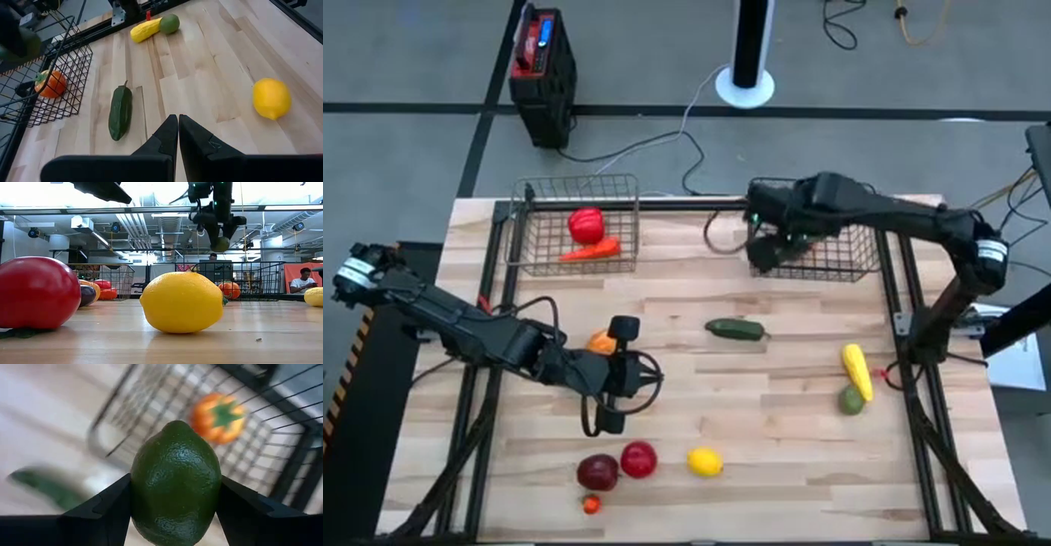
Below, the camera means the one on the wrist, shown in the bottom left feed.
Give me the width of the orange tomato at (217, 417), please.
Probably around 7.8 cm.
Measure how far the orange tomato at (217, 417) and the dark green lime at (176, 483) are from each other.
About 17.9 cm.
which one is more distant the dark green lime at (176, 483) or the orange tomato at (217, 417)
The orange tomato sits farther back.
